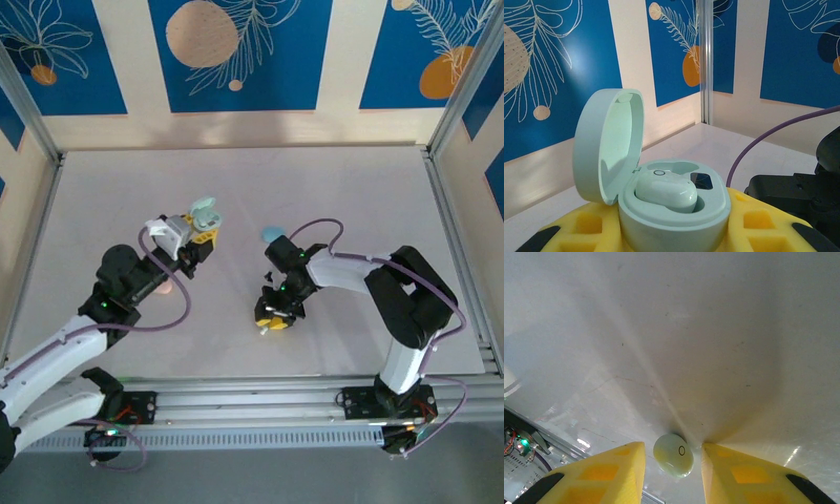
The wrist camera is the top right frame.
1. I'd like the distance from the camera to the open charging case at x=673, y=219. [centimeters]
5.8 cm
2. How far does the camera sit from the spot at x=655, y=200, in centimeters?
6.5 cm
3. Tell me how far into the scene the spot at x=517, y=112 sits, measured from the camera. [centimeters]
45.8 cm
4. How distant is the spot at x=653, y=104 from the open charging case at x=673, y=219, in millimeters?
687 mm
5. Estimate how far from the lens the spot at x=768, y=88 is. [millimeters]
728 mm
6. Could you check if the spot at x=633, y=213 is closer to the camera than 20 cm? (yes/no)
yes
